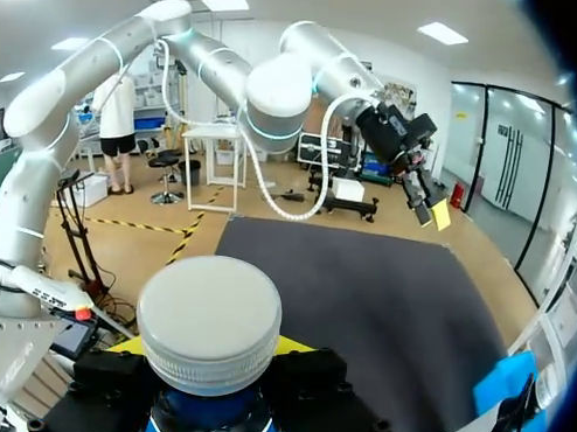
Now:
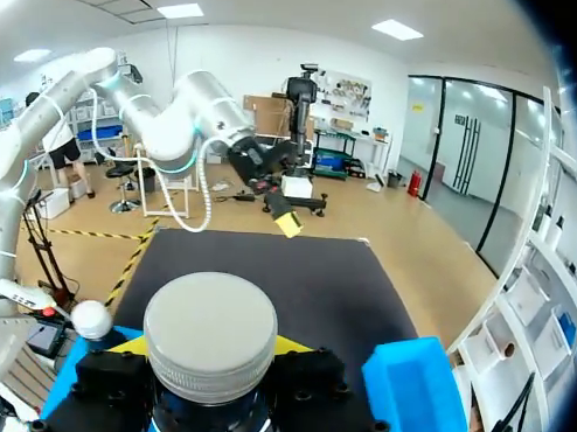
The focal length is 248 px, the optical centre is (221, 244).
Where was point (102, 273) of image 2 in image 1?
[140, 267]
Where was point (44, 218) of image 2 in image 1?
[81, 206]
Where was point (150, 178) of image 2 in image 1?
[195, 170]
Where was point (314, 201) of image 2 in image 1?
[365, 205]
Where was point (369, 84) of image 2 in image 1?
[414, 89]
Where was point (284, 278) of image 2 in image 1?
[390, 284]
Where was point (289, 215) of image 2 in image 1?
[441, 203]
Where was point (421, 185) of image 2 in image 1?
[463, 196]
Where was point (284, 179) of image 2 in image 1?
[335, 180]
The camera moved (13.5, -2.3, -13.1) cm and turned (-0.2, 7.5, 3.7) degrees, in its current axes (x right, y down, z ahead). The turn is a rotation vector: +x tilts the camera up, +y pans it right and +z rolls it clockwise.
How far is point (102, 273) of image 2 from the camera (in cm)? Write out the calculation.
In image 1: (140, 267)
Lens distortion: too large to triangulate
Estimated depth ≈ 165.9 cm
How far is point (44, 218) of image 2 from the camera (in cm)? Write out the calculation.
In image 1: (81, 206)
Lens distortion: too large to triangulate
Estimated depth ≈ 229.0 cm
